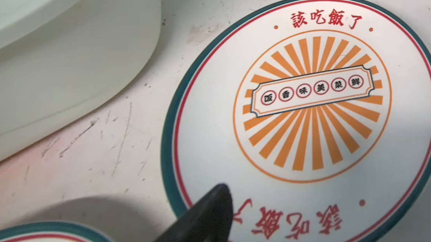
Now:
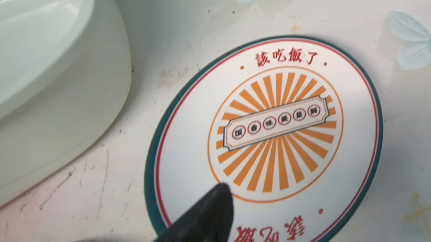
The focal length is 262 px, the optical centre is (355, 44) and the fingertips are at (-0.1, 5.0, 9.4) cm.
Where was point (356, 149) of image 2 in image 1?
[407, 131]
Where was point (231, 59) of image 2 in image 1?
[263, 17]
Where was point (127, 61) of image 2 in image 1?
[156, 13]
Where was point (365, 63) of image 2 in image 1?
[420, 31]
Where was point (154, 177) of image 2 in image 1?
[172, 139]
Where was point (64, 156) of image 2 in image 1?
[85, 104]
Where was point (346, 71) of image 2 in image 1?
[396, 39]
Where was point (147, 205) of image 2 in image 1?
[162, 170]
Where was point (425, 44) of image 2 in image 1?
out of view
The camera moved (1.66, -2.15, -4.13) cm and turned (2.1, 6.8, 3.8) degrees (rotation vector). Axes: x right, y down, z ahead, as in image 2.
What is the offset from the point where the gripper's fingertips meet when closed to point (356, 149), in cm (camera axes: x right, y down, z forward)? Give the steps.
In image 1: (407, 131)
Lens distortion: small
Without the rotation = (407, 131) rotated by (-2.1, -6.8, -3.8) degrees = (382, 138)
Disparity in x = 382 - 356 = 26 px
Pixels from centre = 382 - 355 = 27 px
Depth = (focal length · move right - pixels from centre · move ahead) / disparity = (262 · 1.66 - 27 · (-4.13)) / 26 = (434.92 - (-111.51)) / 26 = 546.43 / 26 = 21.0 cm
Right of the camera ≈ 0.0 cm
Down from the camera ≈ 7.9 cm
From the fingertips = (right, down, depth) - fingertips = (0.0, 7.9, 21.0) - (-0.1, 5.0, 9.4) = (0.1, 2.9, 11.6) cm
Is that point where the fingertips would close? no
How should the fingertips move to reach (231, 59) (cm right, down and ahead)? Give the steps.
In image 1: (263, 17)
Lens distortion: small, but non-square pixels can throw off triangulation
Depth by eye ≈ 25.3 cm
Right of the camera = (x - centre x) · depth / focal length = (231 - 355) · 25.3 / 262 = -12.0 cm
Down from the camera = (y - centre y) · depth / focal length = (59 - 44) · 25.3 / 262 = 1.4 cm
From the fingertips = (right, down, depth) - fingertips = (-12.0, 1.4, 25.3) - (-0.1, 5.0, 9.4) = (-11.9, -3.6, 15.9) cm
Is that point where the fingertips would close? no
